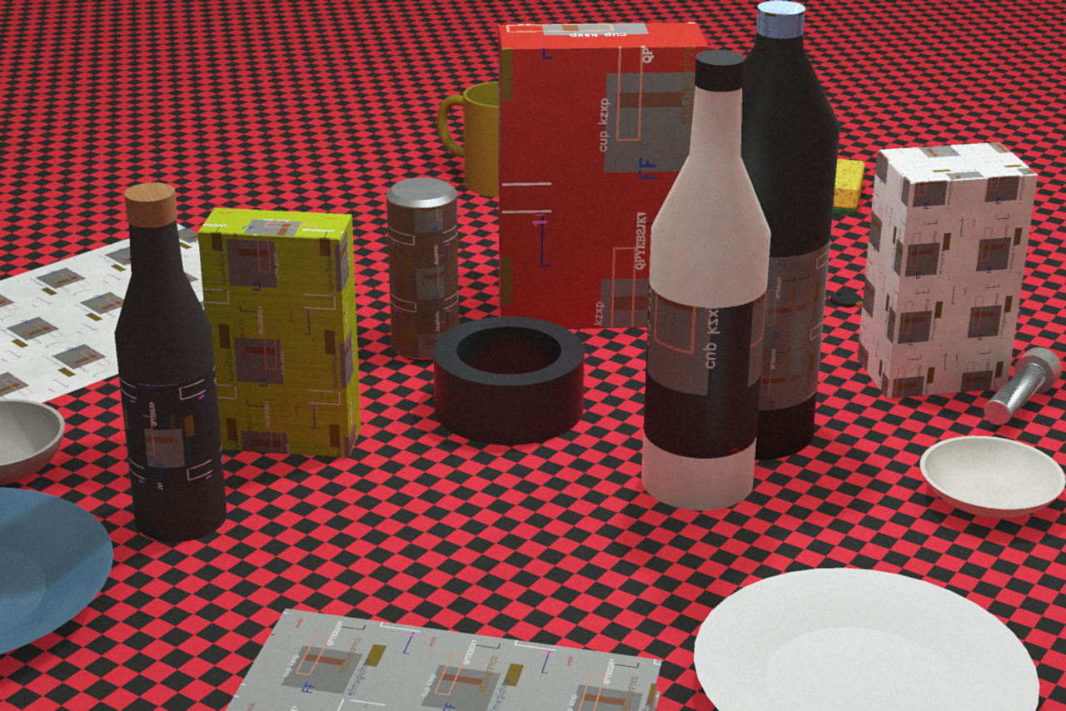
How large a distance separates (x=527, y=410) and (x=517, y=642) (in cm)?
26.6

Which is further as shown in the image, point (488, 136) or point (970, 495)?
point (488, 136)

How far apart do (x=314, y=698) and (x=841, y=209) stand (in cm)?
84.1

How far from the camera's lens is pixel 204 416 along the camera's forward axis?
1.148 meters

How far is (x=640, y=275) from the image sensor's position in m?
1.435

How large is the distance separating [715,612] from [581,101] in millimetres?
453

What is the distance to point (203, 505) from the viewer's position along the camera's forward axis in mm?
1172

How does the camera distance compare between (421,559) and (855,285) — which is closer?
(421,559)

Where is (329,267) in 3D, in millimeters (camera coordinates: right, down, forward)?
(-135, -58, 1205)

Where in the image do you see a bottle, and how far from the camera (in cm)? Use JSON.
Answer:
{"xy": [167, 380], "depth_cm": 112.2}

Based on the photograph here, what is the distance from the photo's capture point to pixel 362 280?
153.2 cm

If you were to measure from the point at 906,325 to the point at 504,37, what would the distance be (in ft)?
1.207

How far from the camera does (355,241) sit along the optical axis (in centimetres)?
160.4

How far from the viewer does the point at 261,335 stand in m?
1.234

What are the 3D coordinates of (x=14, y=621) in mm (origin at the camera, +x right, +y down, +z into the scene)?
(-310, 159, 1091)

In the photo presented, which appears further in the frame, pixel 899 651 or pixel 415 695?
pixel 899 651

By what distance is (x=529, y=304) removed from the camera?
4.727ft

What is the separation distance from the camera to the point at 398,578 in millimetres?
1141

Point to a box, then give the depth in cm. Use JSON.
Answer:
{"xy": [944, 268], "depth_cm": 131.0}
